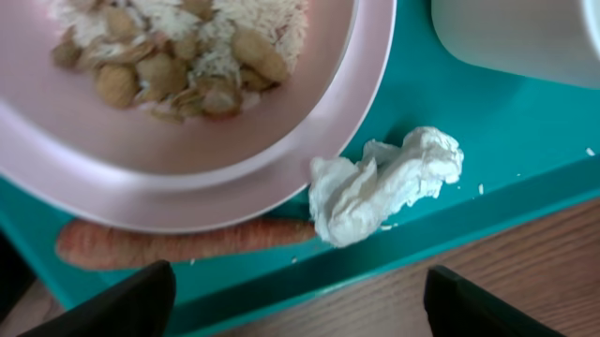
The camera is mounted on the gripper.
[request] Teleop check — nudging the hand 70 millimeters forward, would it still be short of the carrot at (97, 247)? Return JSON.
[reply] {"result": false}
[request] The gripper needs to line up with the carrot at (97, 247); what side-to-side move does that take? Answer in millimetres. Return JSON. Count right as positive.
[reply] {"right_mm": -92}
